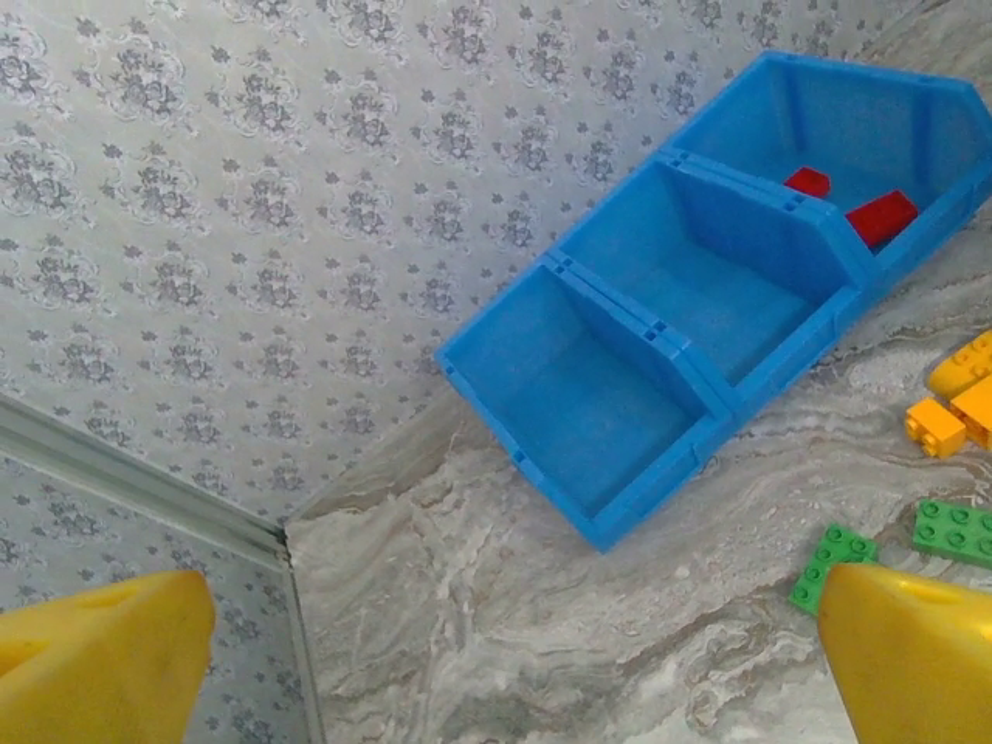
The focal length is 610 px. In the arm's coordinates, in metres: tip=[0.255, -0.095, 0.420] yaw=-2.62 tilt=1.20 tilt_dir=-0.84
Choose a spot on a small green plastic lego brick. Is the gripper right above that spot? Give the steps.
Small green plastic lego brick: pixel (955, 533)
Where the gripper would land: below the image
Error right in the image ≈ 0.120 m
Error up in the image ≈ 0.141 m
Image right, in the arm's axes = (cos(yaw), sin(yaw)) = (cos(-2.62), sin(-2.62)) = (-0.867, -0.498)
Image up, in the arm's axes = (-sin(yaw), cos(yaw)) = (0.498, -0.867)
Move = error right × image right + error up × image up = 0.120 × (-0.867, -0.498) + 0.141 × (0.498, -0.867) = (-0.034, -0.182) m
Goal = tip + move = (0.255, -0.095) + (-0.034, -0.182) = (0.221, -0.277) m
Distance to move = √((-0.034)² + (-0.182)²) = 0.185 m
Lined up (within 0.02 m)? 0.185 ≥ 0.02, so no
